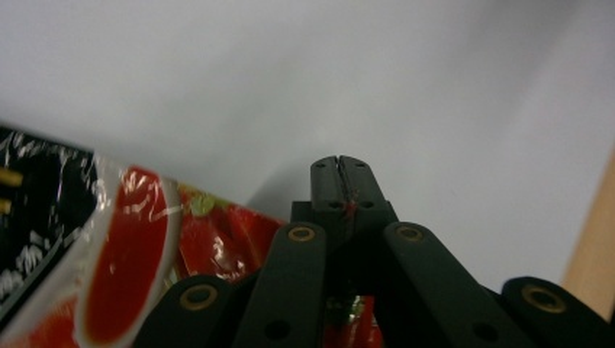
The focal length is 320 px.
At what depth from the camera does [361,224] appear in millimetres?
79

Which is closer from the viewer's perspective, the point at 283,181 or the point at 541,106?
the point at 283,181

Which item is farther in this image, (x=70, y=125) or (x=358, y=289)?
(x=70, y=125)

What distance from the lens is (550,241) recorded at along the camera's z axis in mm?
137

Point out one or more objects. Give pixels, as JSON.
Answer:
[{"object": "packet", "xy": [132, 254]}]

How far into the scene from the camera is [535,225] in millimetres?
138

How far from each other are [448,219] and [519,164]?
0.154 feet

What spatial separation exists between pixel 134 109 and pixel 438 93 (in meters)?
0.134

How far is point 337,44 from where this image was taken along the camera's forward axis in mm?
146

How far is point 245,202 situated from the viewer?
12.2 centimetres

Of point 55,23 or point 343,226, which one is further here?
point 55,23

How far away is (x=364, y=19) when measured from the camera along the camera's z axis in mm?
152

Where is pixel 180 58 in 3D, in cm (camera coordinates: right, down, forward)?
(-5.3, -4.9, 13.3)

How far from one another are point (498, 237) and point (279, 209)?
95 mm

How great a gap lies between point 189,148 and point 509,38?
6.63 inches

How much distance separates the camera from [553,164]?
0.483 ft

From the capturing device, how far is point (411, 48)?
0.498ft

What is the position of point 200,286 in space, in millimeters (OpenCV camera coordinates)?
(-20, 21, 59)
